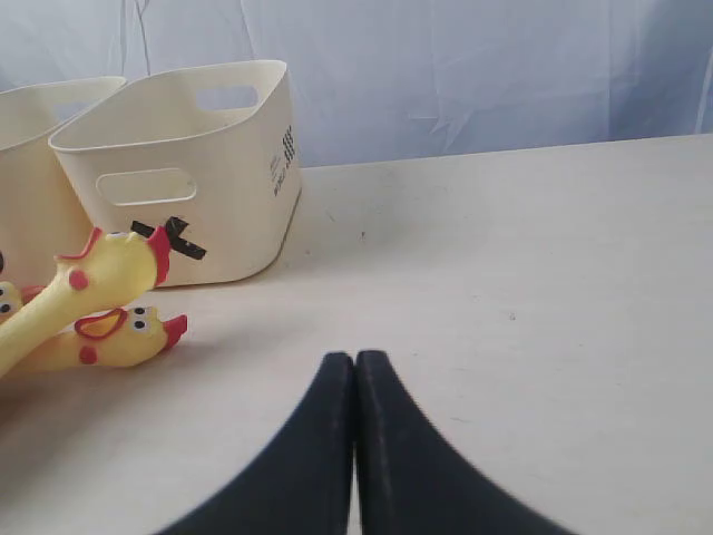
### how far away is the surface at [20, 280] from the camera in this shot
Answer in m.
0.508 metres.

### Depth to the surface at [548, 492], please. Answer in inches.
11.3 inches.

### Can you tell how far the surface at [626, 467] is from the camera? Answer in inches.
11.5 inches.

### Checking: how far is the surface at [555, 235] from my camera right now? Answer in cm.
49.0 centimetres.

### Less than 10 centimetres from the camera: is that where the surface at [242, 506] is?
Yes.

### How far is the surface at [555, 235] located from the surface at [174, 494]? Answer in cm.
36.3 centimetres.

